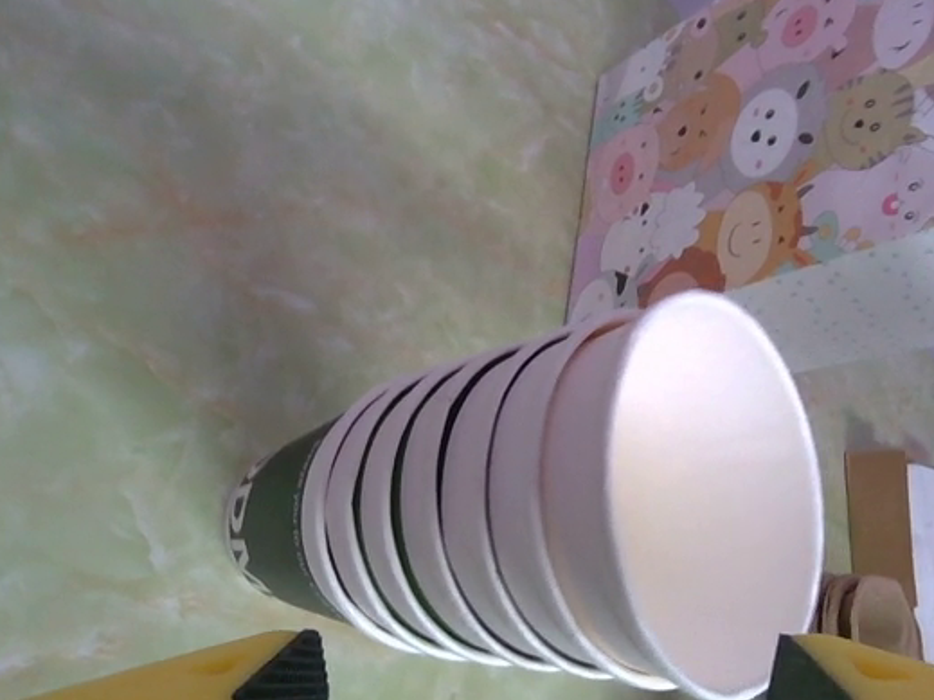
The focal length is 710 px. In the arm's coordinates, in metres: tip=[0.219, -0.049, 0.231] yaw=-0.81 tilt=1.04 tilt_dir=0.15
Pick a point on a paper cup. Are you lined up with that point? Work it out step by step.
Paper cup: pixel (704, 558)
Going straight down, the gripper lands at: (114, 598)
Error right in the image ≈ 0.082 m
Error up in the image ≈ 0.013 m
Image right, in the arm's axes = (cos(yaw), sin(yaw)) = (cos(-0.81), sin(-0.81)) = (0.689, -0.724)
Image up, in the arm's axes = (-sin(yaw), cos(yaw)) = (0.724, 0.689)
Move = error right × image right + error up × image up = 0.082 × (0.689, -0.724) + 0.013 × (0.724, 0.689) = (0.066, -0.050) m
Goal = tip + move = (0.219, -0.049) + (0.066, -0.050) = (0.285, -0.099) m
Length of the move = √(0.066² + (-0.050)²) = 0.083 m
Lined up (within 0.02 m)? 0.083 ≥ 0.02, so no
